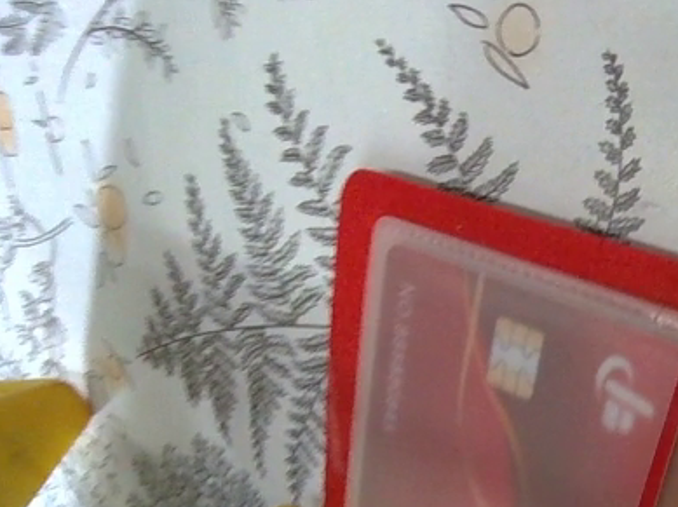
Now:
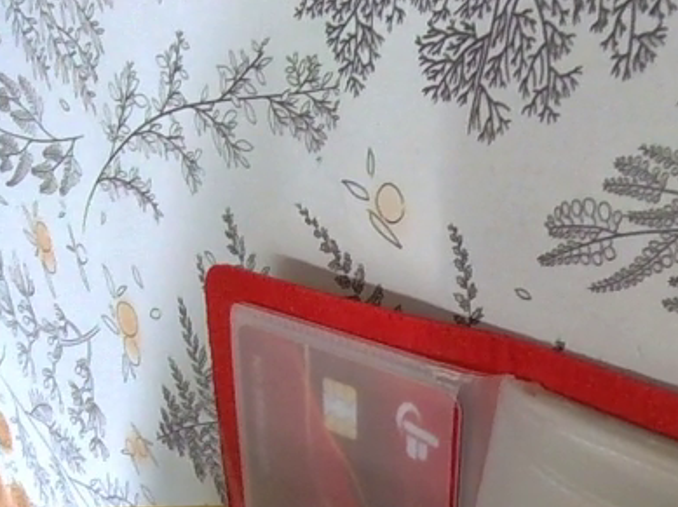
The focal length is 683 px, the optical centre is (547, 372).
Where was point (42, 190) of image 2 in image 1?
[7, 51]
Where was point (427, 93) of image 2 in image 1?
out of view
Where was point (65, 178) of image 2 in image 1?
[41, 33]
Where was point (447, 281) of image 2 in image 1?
[591, 127]
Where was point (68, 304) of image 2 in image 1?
[30, 194]
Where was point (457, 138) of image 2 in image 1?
out of view
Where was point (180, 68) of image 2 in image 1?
out of view
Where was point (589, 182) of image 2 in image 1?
out of view
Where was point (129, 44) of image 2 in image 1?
out of view
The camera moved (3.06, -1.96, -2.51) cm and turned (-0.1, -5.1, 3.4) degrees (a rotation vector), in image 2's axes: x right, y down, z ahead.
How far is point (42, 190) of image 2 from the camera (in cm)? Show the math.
In image 1: (7, 51)
Lens distortion: too large to triangulate
Estimated depth ≈ 21.9 cm
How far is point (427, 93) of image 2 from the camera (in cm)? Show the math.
In image 1: out of view, so can't triangulate
Estimated depth ≈ 11.3 cm
